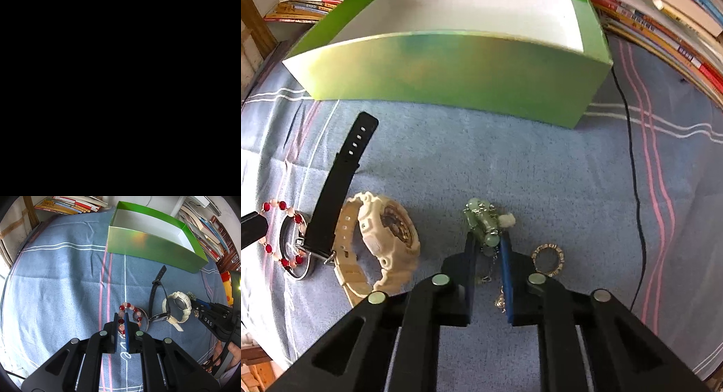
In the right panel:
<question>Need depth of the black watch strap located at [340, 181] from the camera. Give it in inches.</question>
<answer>4.7 inches</answer>
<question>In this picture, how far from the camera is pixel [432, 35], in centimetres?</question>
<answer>9.1 centimetres</answer>
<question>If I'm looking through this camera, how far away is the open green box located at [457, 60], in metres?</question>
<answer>0.109 metres</answer>
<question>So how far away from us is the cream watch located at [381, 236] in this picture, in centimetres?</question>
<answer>9.6 centimetres</answer>
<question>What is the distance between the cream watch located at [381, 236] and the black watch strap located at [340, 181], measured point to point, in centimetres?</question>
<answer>5.9 centimetres</answer>
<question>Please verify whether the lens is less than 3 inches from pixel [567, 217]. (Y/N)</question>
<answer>N</answer>
